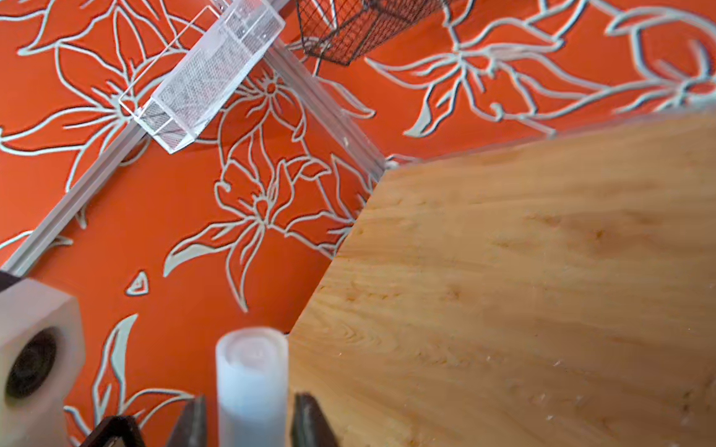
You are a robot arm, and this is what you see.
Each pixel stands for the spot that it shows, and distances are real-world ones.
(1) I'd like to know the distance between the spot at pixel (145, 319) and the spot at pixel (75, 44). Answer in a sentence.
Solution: The distance of the spot at pixel (145, 319) from the spot at pixel (75, 44) is about 446mm.
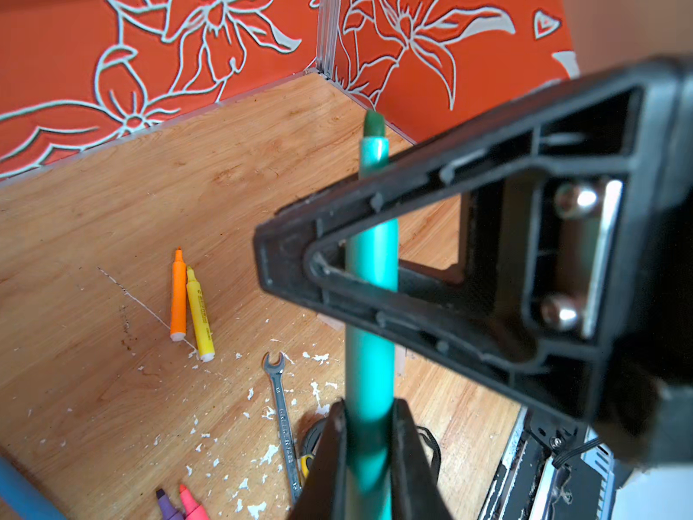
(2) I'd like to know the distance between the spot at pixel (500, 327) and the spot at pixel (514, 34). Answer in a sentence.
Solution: The distance of the spot at pixel (500, 327) from the spot at pixel (514, 34) is about 604mm.
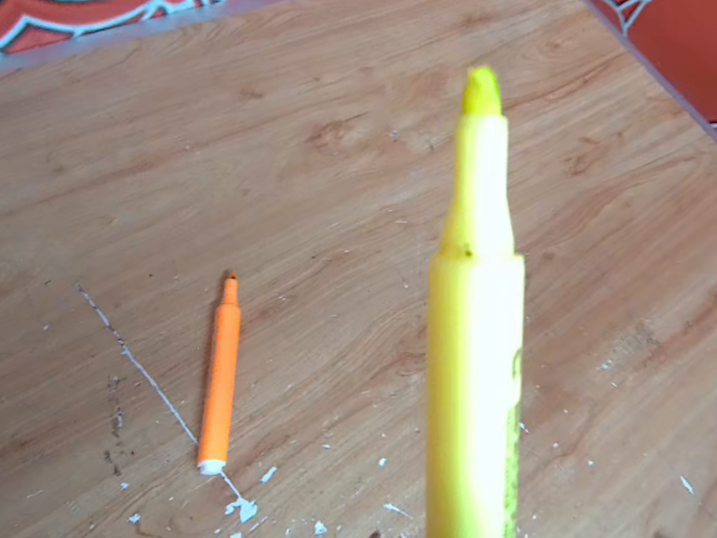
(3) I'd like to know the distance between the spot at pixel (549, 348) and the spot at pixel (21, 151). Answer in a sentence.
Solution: The distance of the spot at pixel (549, 348) from the spot at pixel (21, 151) is about 404mm.
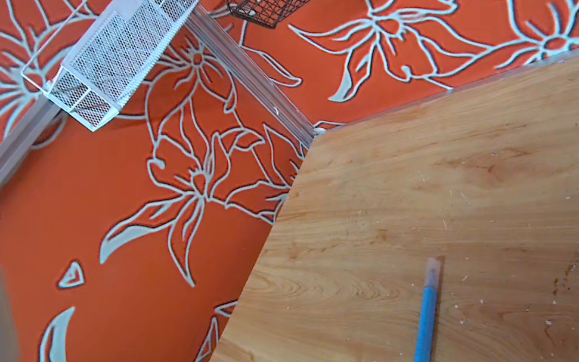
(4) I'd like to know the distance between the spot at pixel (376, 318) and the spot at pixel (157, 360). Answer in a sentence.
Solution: The distance of the spot at pixel (376, 318) from the spot at pixel (157, 360) is about 413mm.
